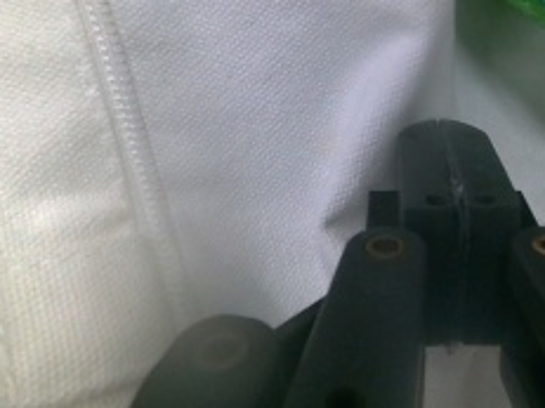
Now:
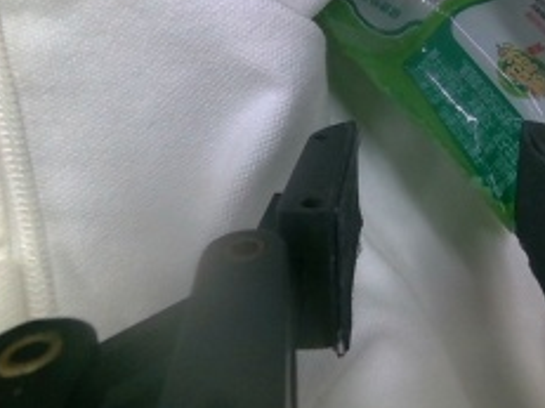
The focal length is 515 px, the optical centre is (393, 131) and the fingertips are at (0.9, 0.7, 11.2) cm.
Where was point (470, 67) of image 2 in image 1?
out of view
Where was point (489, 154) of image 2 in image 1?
out of view
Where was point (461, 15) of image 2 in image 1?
out of view
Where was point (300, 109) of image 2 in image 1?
[435, 54]
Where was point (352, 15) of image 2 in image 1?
out of view
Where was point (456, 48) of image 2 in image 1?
out of view
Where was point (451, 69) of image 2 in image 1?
out of view
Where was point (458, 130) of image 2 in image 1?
out of view
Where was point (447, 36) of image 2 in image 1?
out of view
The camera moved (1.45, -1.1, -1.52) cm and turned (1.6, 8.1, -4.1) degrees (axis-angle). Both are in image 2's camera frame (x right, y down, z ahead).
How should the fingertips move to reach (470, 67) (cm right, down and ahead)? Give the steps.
Same point in image 1: out of view, so can't triangulate
Depth by eye ~ 13.9 cm
Right of the camera = (x - centre x) * depth / focal length = (470 - 393) * 13.9 / 515 = 2.1 cm
Down from the camera = (y - centre y) * depth / focal length = (67 - 131) * 13.9 / 515 = -1.7 cm
From the fingertips = (right, down, depth) - fingertips = (2.1, -1.7, 13.9) - (0.9, 0.7, 11.2) = (1.2, -2.4, 2.7) cm
Would closing now pinch that exact spot? no
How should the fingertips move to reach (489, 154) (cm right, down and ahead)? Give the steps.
Same point in image 1: out of view, so can't triangulate
Depth by eye ~ 13.2 cm
Right of the camera = (x - centre x) * depth / focal length = (489 - 393) * 13.2 / 515 = 2.5 cm
Down from the camera = (y - centre y) * depth / focal length = (154 - 131) * 13.2 / 515 = 0.6 cm
From the fingertips = (right, down, depth) - fingertips = (2.5, 0.6, 13.2) - (0.9, 0.7, 11.2) = (1.6, -0.1, 2.0) cm
Would closing now pinch that exact spot? no
